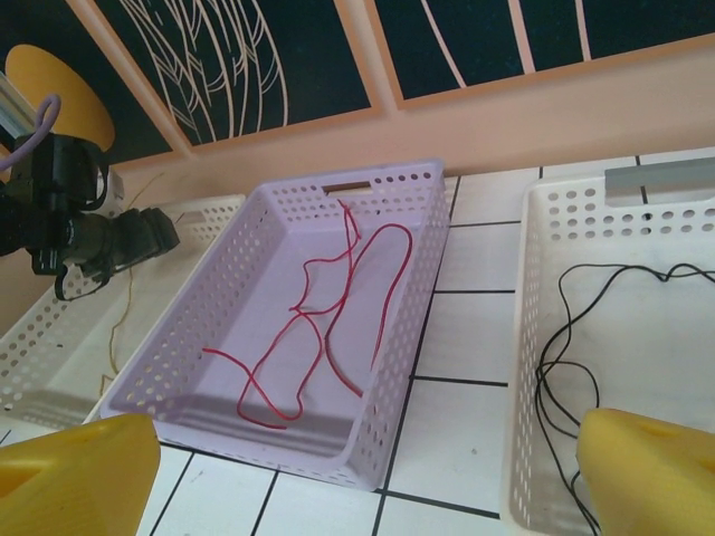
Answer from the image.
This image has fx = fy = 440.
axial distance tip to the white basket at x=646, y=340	0.21 m
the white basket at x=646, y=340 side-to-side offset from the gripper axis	right: 0.22 m
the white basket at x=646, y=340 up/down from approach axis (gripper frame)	down: 0.13 m
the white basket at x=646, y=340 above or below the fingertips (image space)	above
